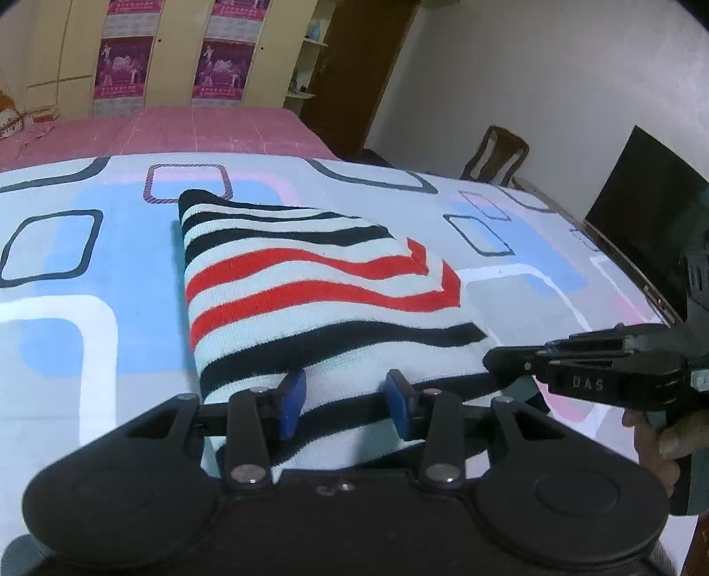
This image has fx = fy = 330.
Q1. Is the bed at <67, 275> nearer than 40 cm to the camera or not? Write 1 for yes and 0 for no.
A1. 1

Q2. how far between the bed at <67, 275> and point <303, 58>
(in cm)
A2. 288.5 cm

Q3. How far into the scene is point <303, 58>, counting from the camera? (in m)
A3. 2.211 m

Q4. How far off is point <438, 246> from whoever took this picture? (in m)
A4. 0.357 m

